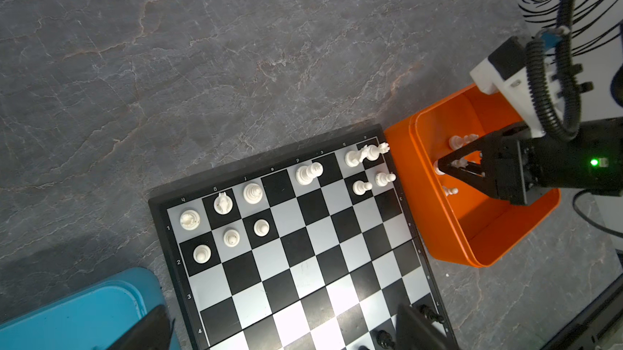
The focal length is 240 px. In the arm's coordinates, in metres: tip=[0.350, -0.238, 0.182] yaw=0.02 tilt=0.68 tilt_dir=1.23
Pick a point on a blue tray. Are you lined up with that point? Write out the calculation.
Blue tray: pixel (52, 324)
Where the gripper would land if lowered straight down: (239, 258)
Error right in the picture: about -0.158 m
Error up in the picture: about -0.047 m
Picture right, in the arm's axes = (cos(yaw), sin(yaw)) = (cos(0.02), sin(0.02)) = (1.000, 0.020)
Picture up, in the arm's axes = (-sin(yaw), cos(yaw)) = (-0.020, 1.000)
Move = error right * picture right + error up * picture up = -0.158 * (1.000, 0.020) + (-0.047) * (-0.020, 1.000) = (-0.157, -0.050) m
New position = tip + move = (0.350, -0.238) + (-0.157, -0.050) = (0.193, -0.288) m
Length of the move = sqrt((-0.157)^2 + (-0.050)^2) = 0.165 m
Lined up (within 0.02 m)? 0.165 >= 0.02, so no
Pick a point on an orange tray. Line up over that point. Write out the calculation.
Orange tray: pixel (483, 254)
Where the gripper would land if lowered straight down: (239, 258)
Error right in the picture: about 0.291 m
Error up in the picture: about -0.004 m
Picture right, in the arm's axes = (cos(yaw), sin(yaw)) = (cos(0.02), sin(0.02)) = (1.000, 0.020)
Picture up, in the arm's axes = (-sin(yaw), cos(yaw)) = (-0.020, 1.000)
Move = error right * picture right + error up * picture up = 0.291 * (1.000, 0.020) + (-0.004) * (-0.020, 1.000) = (0.291, 0.002) m
New position = tip + move = (0.350, -0.238) + (0.291, 0.002) = (0.641, -0.236) m
Length of the move = sqrt(0.291^2 + 0.002^2) = 0.291 m
Lined up before the move (within 0.02 m)? 0.291 >= 0.02, so no
